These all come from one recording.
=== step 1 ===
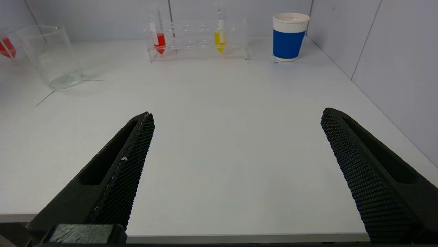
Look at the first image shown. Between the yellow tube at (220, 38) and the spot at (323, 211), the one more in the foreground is the spot at (323, 211).
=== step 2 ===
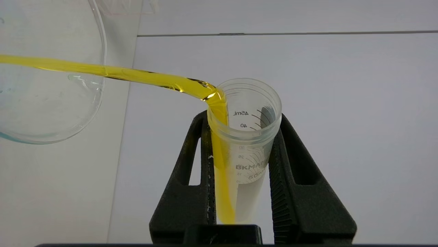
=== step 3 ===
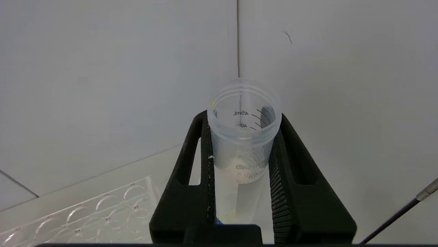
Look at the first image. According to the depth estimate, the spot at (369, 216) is 83 mm from the camera.
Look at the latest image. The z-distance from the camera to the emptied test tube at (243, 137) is 124 mm.
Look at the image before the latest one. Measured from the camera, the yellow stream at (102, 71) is 292 mm away.
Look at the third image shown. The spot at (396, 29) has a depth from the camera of 141 mm.
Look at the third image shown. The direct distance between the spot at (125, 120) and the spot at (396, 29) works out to 350 mm.
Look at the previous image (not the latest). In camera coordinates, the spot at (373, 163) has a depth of 323 mm.
